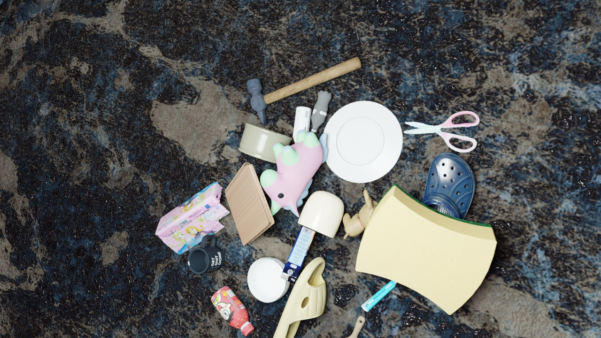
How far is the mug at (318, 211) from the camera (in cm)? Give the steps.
Edge pixels: (331, 193), (314, 231)
Physical span parallel to the image plane ≈ 10.3 cm
Span in the image = sqrt((331 - 314)^2 + (231 - 193)^2) = 42 px
Focal length ≈ 430 px
Depth = focal length * physical span / span in the image = 430 * 10.3 / 42 = 105.5 cm
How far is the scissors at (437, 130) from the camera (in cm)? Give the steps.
Edge pixels: (403, 132), (476, 141)
Physical span parallel to the image plane ≈ 17.2 cm
Span in the image = sqrt((476 - 403)^2 + (141 - 132)^2) = 74 px
Depth = focal length * physical span / span in the image = 430 * 17.2 / 74 = 99.9 cm
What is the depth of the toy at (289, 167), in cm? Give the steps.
Edge pixels: (312, 131), (272, 214)
Physical span parallel to the image plane ≈ 23.0 cm
Span in the image = sqrt((312 - 272)^2 + (214 - 131)^2) = 92 px
Depth = focal length * physical span / span in the image = 430 * 23.0 / 92 = 107.5 cm
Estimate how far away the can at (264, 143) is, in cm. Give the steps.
Edge pixels: (244, 129), (289, 144)
Physical span parallel to the image plane ≈ 12.5 cm
Span in the image = sqrt((289 - 244)^2 + (144 - 129)^2) = 47 px
Depth = focal length * physical span / span in the image = 430 * 12.5 / 47 = 114.4 cm
